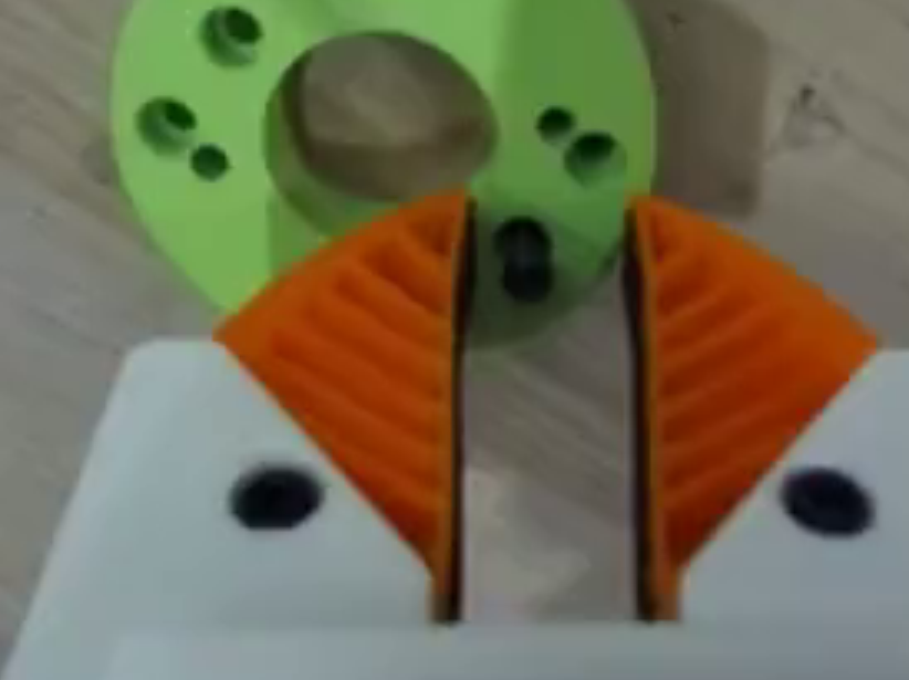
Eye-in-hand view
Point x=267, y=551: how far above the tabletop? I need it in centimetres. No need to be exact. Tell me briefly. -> Its height is 13 cm.
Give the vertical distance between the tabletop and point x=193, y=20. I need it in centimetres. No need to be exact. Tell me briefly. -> It's 3 cm up.
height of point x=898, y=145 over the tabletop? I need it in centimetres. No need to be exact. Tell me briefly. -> It's 0 cm up.
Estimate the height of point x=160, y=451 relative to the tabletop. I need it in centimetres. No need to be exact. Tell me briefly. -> Its height is 12 cm.
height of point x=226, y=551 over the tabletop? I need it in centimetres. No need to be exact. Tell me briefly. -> Its height is 13 cm.
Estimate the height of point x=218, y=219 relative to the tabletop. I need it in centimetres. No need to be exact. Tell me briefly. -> Its height is 3 cm.
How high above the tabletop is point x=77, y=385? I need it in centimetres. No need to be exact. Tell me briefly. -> It's 0 cm up.
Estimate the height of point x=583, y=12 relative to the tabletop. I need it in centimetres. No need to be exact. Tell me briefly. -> Its height is 3 cm.
